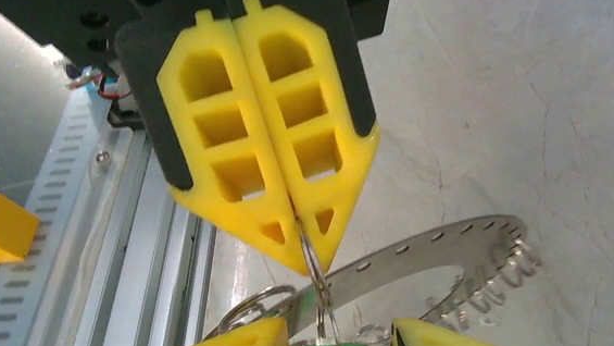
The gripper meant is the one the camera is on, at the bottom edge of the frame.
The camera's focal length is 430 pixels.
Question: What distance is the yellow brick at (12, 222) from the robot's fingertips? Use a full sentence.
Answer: The distance separating the yellow brick at (12, 222) from the fingertips is 28.1 centimeters.

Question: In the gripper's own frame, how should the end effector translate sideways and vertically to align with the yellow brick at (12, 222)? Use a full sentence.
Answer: In gripper coordinates, pointing the fingers straight at the yellow brick at (12, 222) calls for a shift of 21.2 centimeters to the left and 7.5 centimeters down.

